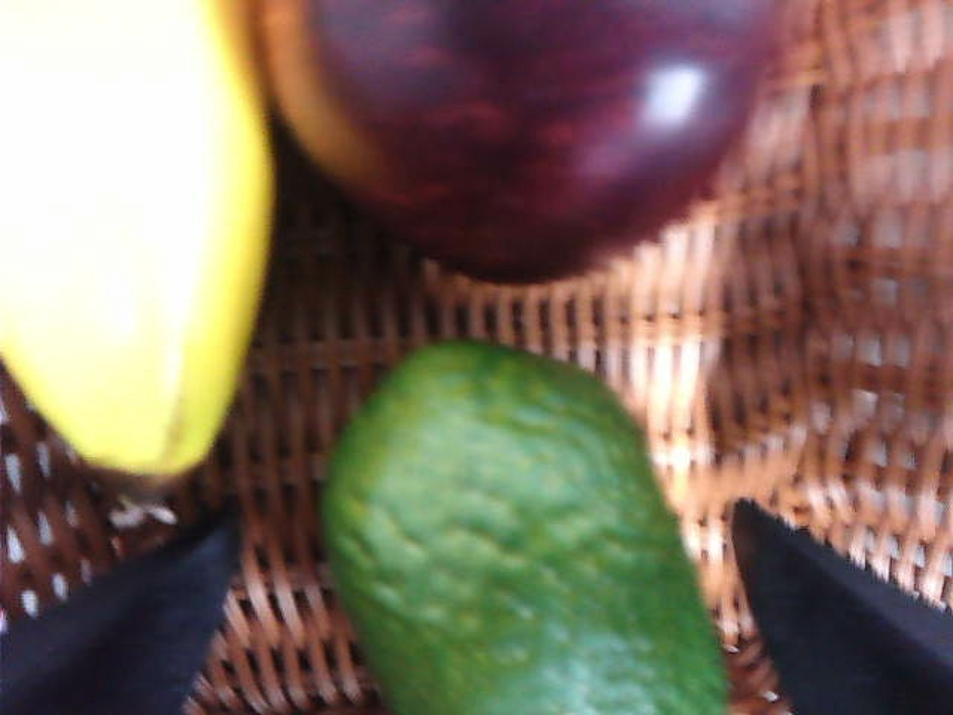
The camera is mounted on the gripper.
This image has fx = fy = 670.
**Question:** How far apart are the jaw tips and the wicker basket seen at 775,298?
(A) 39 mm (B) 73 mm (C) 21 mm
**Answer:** B

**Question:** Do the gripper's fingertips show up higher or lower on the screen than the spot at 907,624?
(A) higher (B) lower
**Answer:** A

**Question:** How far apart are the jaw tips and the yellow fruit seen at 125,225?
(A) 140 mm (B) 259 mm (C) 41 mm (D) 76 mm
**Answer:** D

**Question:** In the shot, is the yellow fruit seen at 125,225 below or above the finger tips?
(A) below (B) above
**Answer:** B

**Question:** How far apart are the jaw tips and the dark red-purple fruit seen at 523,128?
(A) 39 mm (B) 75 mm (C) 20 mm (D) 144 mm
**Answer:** B

